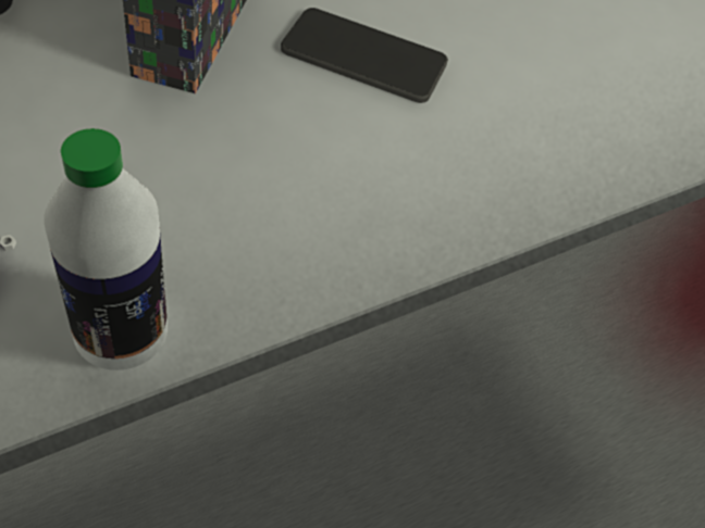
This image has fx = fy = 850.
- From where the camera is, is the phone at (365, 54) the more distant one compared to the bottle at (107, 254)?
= yes
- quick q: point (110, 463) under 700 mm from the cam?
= no
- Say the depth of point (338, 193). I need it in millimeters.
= 666
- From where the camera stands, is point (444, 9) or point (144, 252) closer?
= point (144, 252)
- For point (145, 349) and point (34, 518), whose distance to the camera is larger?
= point (34, 518)
